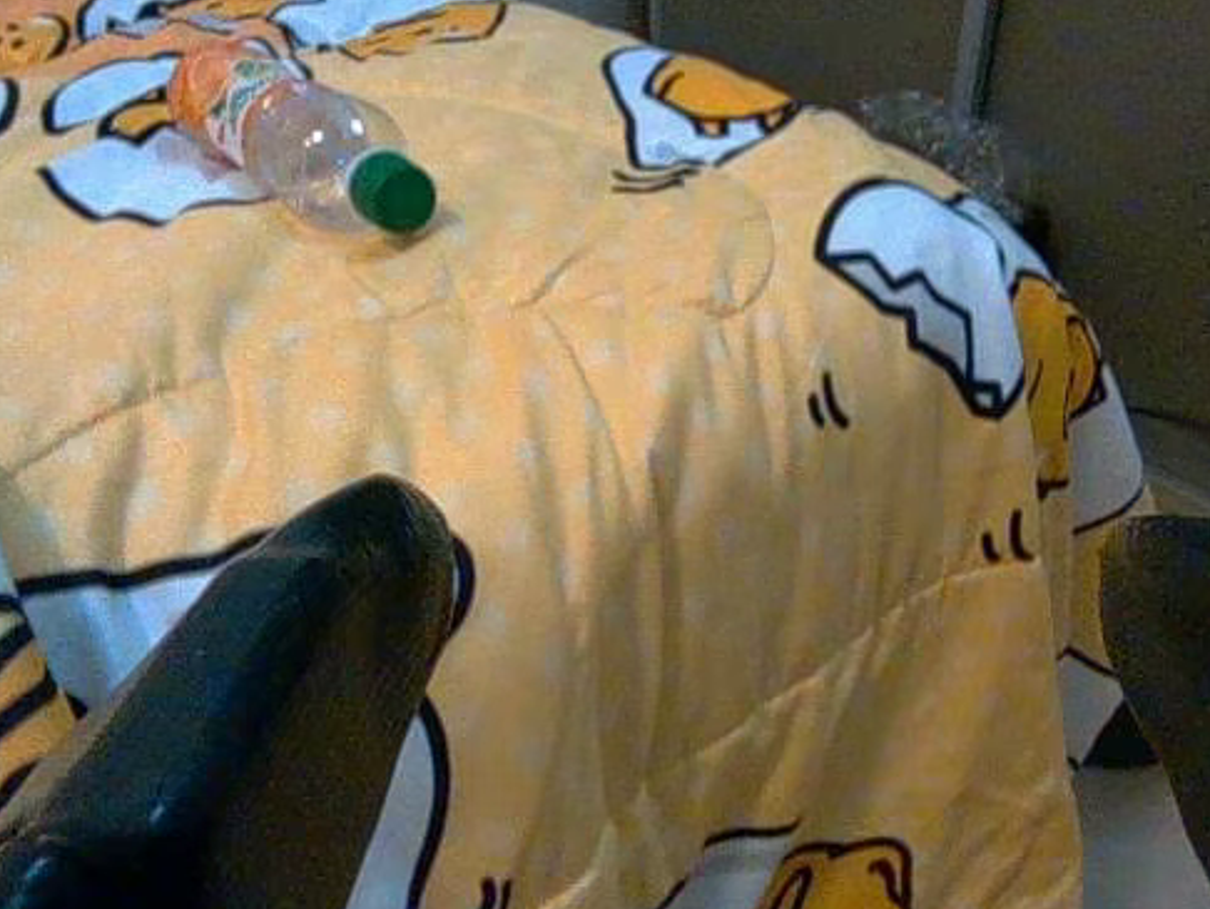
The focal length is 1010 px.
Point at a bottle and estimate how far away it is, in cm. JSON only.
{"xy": [302, 133], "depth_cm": 42.1}
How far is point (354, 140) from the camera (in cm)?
41.2
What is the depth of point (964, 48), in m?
1.155
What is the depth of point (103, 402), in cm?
32.0
